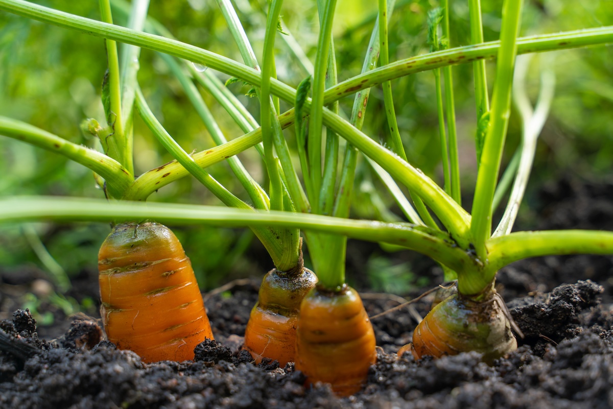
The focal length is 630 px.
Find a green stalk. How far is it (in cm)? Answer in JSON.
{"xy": [221, 193], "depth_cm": 20.9}
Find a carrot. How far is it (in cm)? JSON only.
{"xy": [150, 293], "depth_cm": 21.4}
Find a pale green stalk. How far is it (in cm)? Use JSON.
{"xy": [527, 135], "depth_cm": 28.6}
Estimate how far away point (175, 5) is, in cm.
41.7
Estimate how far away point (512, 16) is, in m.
0.17
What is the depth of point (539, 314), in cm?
21.2
